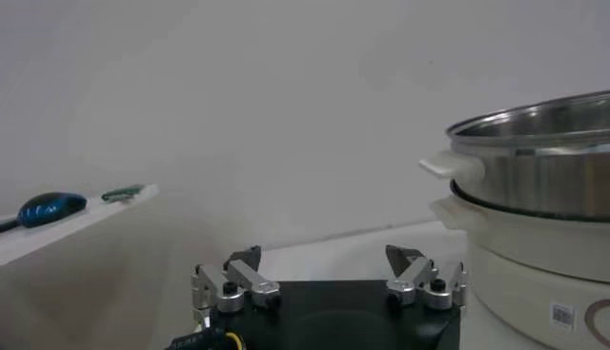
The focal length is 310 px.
**Question:** Which is the closer of the two, the steamer at (543,162) or the point at (13,257)?
[1] the steamer at (543,162)
[2] the point at (13,257)
**Answer:** 1

**Question:** Which is the closer of the two, the point at (394,56) or the point at (66,184)?
[1] the point at (394,56)
[2] the point at (66,184)
**Answer:** 1

**Question:** Along the viewing direction, how far away is the point at (392,84)?
[1] 61.4 centimeters
[2] 41.9 centimeters
[3] 90.1 centimeters
[4] 28.6 centimeters
**Answer:** 1

**Question:** I want to know how far the point at (235,77) is from the camera.
[1] 62.4 centimeters
[2] 32.2 centimeters
[3] 120.9 centimeters
**Answer:** 1

